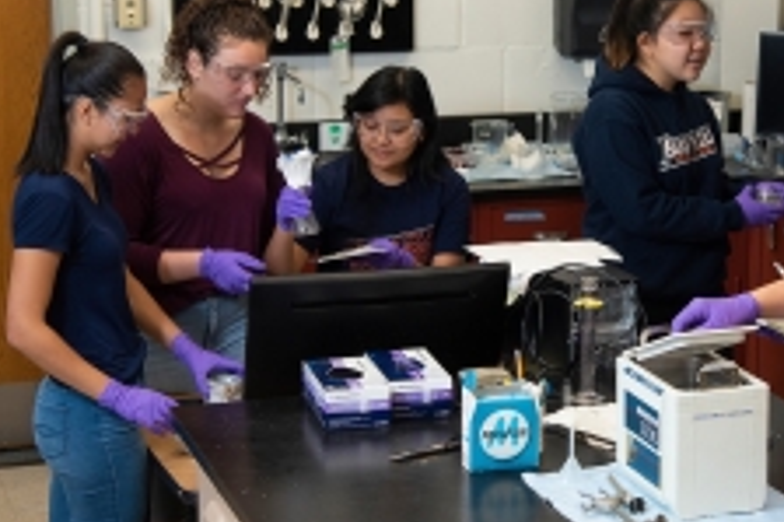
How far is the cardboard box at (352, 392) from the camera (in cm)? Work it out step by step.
Endpoints: (303, 392), (390, 392)
Physical size: about 14.4 cm
Apparent size = 390 - 303 = 87 px
Focal length: about 2040 px
Distance = focal length * physical size / apparent size = 2040 * 14.4 / 87 = 337.7 cm
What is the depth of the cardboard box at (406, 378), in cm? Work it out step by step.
Endpoints: (369, 353), (450, 412)
Physical size: about 16.9 cm
Apparent size = sqrt((450 - 369)^2 + (412 - 353)^2) = 100 px
Distance = focal length * physical size / apparent size = 2040 * 16.9 / 100 = 344.8 cm
